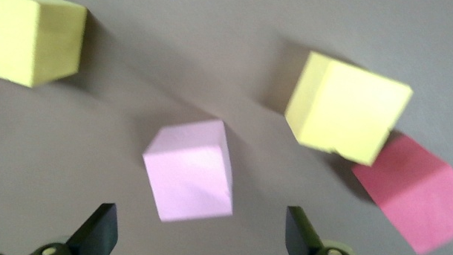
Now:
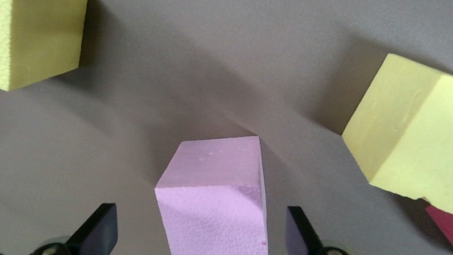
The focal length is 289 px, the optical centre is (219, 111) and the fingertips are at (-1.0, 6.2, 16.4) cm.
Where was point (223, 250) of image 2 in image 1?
[198, 202]
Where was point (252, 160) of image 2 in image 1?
[218, 136]
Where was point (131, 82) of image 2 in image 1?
[120, 81]
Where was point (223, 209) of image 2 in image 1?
[196, 170]
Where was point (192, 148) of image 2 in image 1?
[171, 130]
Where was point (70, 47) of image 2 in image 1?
[73, 55]
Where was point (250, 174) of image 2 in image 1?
[216, 143]
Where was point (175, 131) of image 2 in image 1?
[156, 119]
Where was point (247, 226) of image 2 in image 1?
[214, 182]
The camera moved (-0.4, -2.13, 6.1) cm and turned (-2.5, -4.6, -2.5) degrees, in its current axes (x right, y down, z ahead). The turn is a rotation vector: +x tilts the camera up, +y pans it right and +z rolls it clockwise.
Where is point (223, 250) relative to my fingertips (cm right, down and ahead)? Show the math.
Same point in image 1: (198, 202)
Lens distortion: small
Corrected for the turn = (198, 202) rotated by (2.5, 4.6, 2.5) degrees = (218, 188)
Shift in y = 188 - 250 = -62 px
Pixels from centre = 188 - 111 = 77 px
Depth = (focal length * move down - pixels from centre * move ahead) / shift = (289 * (-2.13) - 77 * 6.1) / (-62) = (-615.57 - 469.7) / (-62) = -1085.27 / (-62) = 17.5 cm
Right of the camera = (x - centre x) * depth / focal length = (223 - 219) * 17.5 / 289 = 0.2 cm
Down from the camera = (y - centre y) * depth / focal length = (250 - 111) * 17.5 / 289 = 8.4 cm
From the fingertips = (right, down, depth) - fingertips = (0.2, 8.4, 17.5) - (-1.0, 6.2, 16.4) = (1.2, 2.2, 1.1) cm
If I closed now, would that point be between the fingertips? no
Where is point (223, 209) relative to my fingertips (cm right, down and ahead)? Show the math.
Same point in image 1: (196, 170)
Lens distortion: small
Corrected for the turn = (196, 170) rotated by (2.5, 4.6, 2.5) degrees = (217, 156)
Shift in y = 156 - 209 = -53 px
Pixels from centre = 156 - 111 = 45 px
Depth = (focal length * move down - pixels from centre * move ahead) / shift = (289 * (-2.13) - 45 * 6.1) / (-53) = (-615.57 - 274.5) / (-53) = -890.07 / (-53) = 16.8 cm
Right of the camera = (x - centre x) * depth / focal length = (223 - 219) * 16.8 / 289 = 0.2 cm
Down from the camera = (y - centre y) * depth / focal length = (209 - 111) * 16.8 / 289 = 5.7 cm
From the fingertips = (right, down, depth) - fingertips = (0.2, 5.7, 16.8) - (-1.0, 6.2, 16.4) = (1.2, -0.5, 0.4) cm
If I closed now, would that point be between the fingertips? yes
